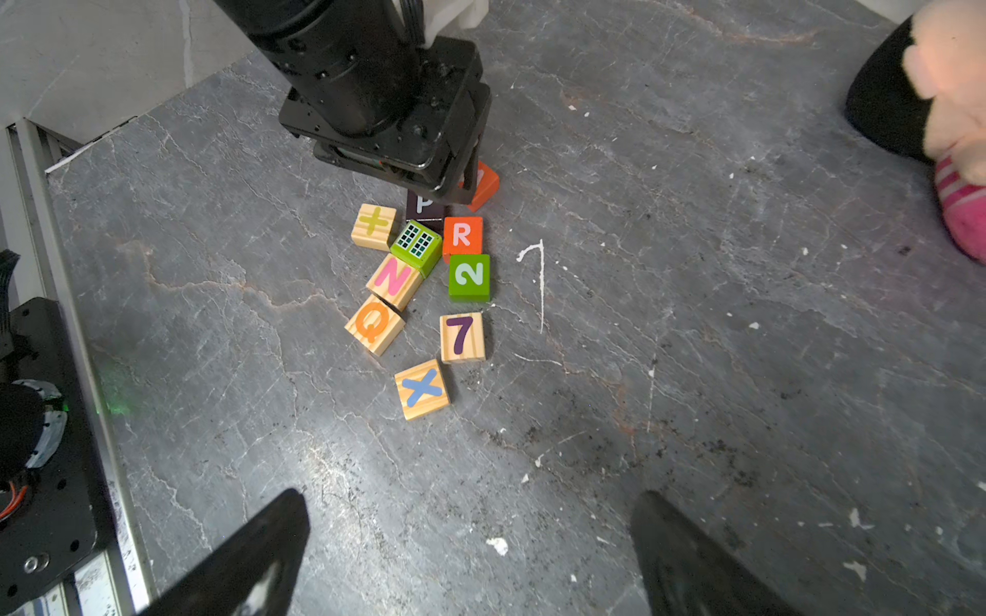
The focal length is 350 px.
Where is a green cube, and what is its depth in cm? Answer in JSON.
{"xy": [470, 272], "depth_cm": 24.6}
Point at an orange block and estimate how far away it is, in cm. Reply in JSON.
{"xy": [463, 227], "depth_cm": 25.8}
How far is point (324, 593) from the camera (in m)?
0.208
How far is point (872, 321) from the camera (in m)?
0.229
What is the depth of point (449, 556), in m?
0.208
